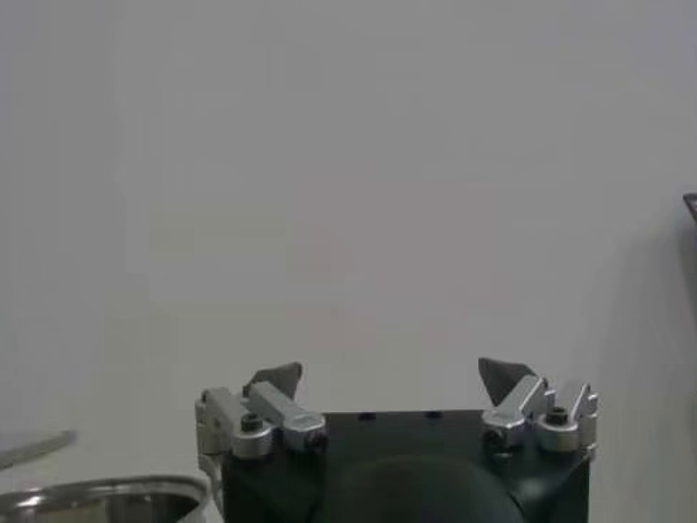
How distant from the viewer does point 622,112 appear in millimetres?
693

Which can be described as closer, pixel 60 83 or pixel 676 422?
pixel 676 422

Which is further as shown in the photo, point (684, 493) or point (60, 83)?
point (60, 83)

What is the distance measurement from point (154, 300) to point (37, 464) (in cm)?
25.2

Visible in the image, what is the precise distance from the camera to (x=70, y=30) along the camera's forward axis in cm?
72.4

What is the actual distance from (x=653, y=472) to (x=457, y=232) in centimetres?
41.2

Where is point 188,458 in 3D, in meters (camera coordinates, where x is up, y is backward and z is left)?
(-0.262, -0.631, 0.213)

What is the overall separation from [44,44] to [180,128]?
0.244 meters

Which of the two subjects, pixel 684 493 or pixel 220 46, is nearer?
pixel 684 493

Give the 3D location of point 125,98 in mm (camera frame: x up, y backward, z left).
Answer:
(238, -708, 325)

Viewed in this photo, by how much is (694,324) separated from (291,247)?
0.584 m

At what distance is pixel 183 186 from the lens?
2.269 feet

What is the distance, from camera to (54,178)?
2.297 feet

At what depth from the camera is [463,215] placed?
2.176 feet

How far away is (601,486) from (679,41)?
694mm

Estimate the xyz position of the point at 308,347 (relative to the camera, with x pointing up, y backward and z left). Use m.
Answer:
(-0.118, -0.647, 0.053)

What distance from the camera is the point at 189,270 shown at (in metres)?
0.682

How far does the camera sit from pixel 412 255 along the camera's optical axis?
2.150 feet

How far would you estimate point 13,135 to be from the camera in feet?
2.324

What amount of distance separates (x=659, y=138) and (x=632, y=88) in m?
0.089

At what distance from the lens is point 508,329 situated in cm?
63.0
